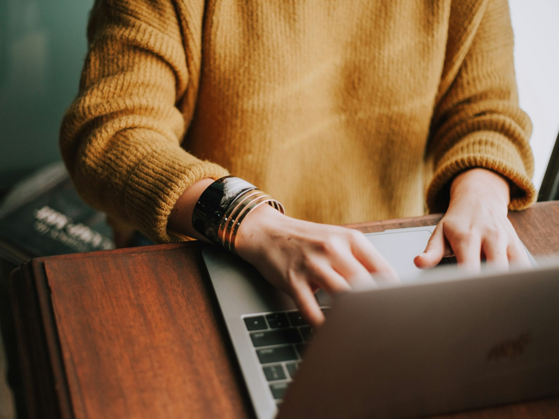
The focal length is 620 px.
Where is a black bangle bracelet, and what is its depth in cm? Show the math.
Pixel: (217, 204)
Edge pixels: (197, 231), (236, 177)
Span in pixels = sqrt((236 - 197)^2 + (231 - 177)^2) = 67 px
Physical span ≈ 6.2 cm
Depth = focal length * physical span / span in pixels = 620 * 6.2 / 67 = 57.4 cm
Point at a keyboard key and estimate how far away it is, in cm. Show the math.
Pixel: (275, 337)
Edge pixels: (251, 338), (300, 335)
Span in pixels = sqrt((300 - 251)^2 + (338 - 335)^2) = 49 px
Physical span ≈ 3.9 cm
Depth = focal length * physical span / span in pixels = 620 * 3.9 / 49 = 49.3 cm
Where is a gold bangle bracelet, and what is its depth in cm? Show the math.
Pixel: (240, 214)
Edge pixels: (218, 239), (265, 193)
Span in pixels = sqrt((265 - 218)^2 + (239 - 193)^2) = 66 px
Physical span ≈ 6.0 cm
Depth = focal length * physical span / span in pixels = 620 * 6.0 / 66 = 56.4 cm
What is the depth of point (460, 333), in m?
0.411
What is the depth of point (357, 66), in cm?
80.6
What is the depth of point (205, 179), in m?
0.604
